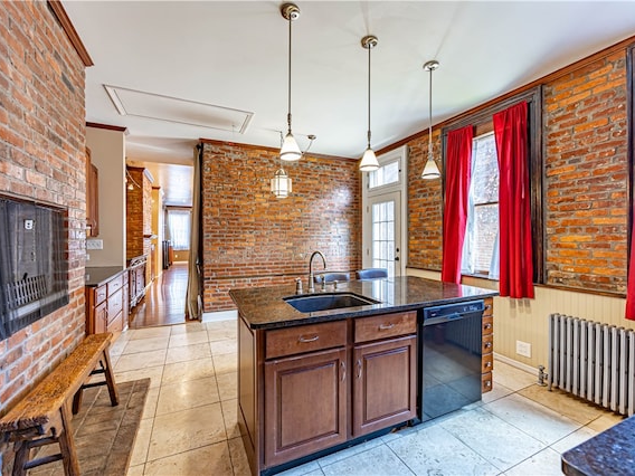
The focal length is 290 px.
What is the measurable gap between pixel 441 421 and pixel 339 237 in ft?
12.2

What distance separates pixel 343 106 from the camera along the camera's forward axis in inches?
134

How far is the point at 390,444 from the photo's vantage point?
1.92 m

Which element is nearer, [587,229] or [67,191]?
[67,191]

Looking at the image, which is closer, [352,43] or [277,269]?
[352,43]

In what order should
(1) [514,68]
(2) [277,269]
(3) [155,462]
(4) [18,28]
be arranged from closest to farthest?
(4) [18,28] → (3) [155,462] → (1) [514,68] → (2) [277,269]

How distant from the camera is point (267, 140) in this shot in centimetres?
455

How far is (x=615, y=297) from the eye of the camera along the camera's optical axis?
2.28 m

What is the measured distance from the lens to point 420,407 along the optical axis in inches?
80.9

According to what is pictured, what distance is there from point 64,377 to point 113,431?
668 millimetres

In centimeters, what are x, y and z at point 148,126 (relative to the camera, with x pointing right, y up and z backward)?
(-227, 149, -394)

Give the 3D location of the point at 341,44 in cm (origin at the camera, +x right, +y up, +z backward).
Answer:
(19, 151, -228)

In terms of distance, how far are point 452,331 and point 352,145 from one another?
3.57 m

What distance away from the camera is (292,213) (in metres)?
5.15

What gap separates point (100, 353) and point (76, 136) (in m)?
1.64

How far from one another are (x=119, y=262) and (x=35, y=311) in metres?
2.71

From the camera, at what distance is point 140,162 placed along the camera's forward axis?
596cm

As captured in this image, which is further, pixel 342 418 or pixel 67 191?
pixel 67 191

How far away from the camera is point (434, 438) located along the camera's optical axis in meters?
1.97

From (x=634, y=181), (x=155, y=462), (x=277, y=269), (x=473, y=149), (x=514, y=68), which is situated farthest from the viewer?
(x=277, y=269)

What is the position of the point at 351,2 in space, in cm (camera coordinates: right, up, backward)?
(22, 151, -188)

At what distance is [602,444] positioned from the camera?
0.66 meters

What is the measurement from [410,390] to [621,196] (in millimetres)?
2210
